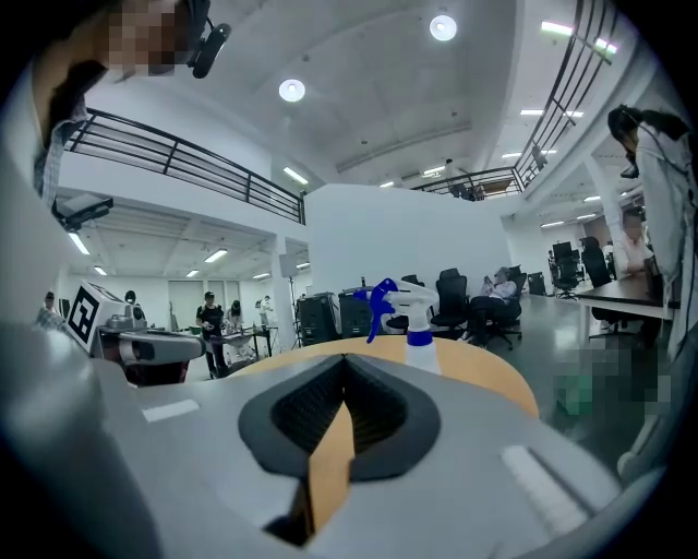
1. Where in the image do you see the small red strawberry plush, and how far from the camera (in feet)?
not in this picture
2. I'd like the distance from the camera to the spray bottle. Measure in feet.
0.9
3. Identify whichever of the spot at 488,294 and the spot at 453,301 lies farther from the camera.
spot at 453,301
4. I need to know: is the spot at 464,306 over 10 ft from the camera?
nope
